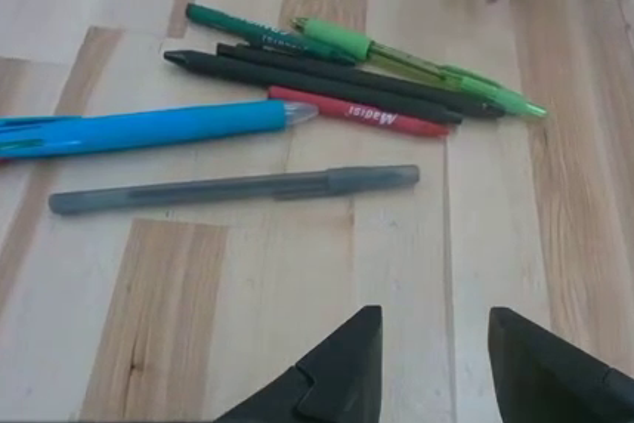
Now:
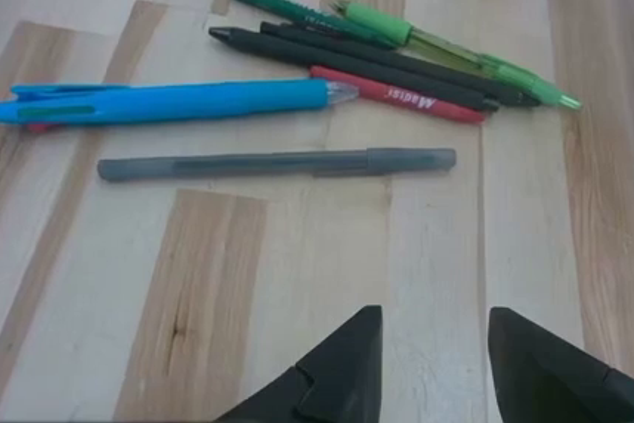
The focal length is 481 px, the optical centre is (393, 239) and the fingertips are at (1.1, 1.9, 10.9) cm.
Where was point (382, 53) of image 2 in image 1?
[342, 71]
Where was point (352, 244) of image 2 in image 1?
[315, 267]
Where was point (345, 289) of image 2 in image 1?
[308, 312]
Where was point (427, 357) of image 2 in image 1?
[395, 380]
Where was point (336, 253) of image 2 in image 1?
[298, 277]
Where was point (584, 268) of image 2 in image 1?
[554, 279]
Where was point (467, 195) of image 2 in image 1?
[433, 211]
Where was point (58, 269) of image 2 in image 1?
[9, 309]
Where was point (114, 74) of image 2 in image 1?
[66, 105]
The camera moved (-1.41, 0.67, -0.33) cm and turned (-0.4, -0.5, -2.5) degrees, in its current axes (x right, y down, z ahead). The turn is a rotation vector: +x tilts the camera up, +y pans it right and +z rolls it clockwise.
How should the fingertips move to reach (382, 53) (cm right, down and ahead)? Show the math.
Same point in image 1: (342, 71)
Lens distortion: small
Without the rotation = (342, 71) rotated by (0.4, 0.5, 2.5) degrees = (354, 65)
Parallax in x = 354 − 382 = -28 px
Pixels from centre = 354 − 393 = -39 px
Depth = (focal length × move right − pixels from centre × move ahead) ÷ parallax = (481 × (-1.41) − (-39) × (-0.33)) ÷ (-28) = (-678.21 − 12.87) ÷ (-28) = -691.08 ÷ (-28) = 24.7 cm
Right of the camera = (x − centre x) × depth ÷ focal length = (382 − 393) × 24.7 ÷ 481 = -0.6 cm
Down from the camera = (y − centre y) × depth ÷ focal length = (53 − 239) × 24.7 ÷ 481 = -9.6 cm
From the fingertips = (right, down, depth) − fingertips = (-0.6, -9.6, 24.7) − (1.1, 1.9, 10.9) = (-1.7, -11.5, 13.8) cm
Between the fingers? no
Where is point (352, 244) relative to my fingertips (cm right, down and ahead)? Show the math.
Same point in image 1: (315, 267)
Lens distortion: small
Without the rotation = (315, 267) rotated by (0.4, 0.5, 2.5) degrees = (318, 260)
Parallax in x = 318 − 352 = -34 px
Pixels from centre = 318 − 393 = -75 px
Depth = (focal length × move right − pixels from centre × move ahead) ÷ parallax = (481 × (-1.41) − (-75) × (-0.33)) ÷ (-34) = (-678.21 − 24.75) ÷ (-34) = -702.96 ÷ (-34) = 20.7 cm
Right of the camera = (x − centre x) × depth ÷ focal length = (352 − 393) × 20.7 ÷ 481 = -1.8 cm
Down from the camera = (y − centre y) × depth ÷ focal length = (244 − 239) × 20.7 ÷ 481 = 0.2 cm
From the fingertips = (right, down, depth) − fingertips = (-1.8, 0.2, 20.7) − (1.1, 1.9, 10.9) = (-2.9, -1.7, 9.8) cm
Between the fingers? no
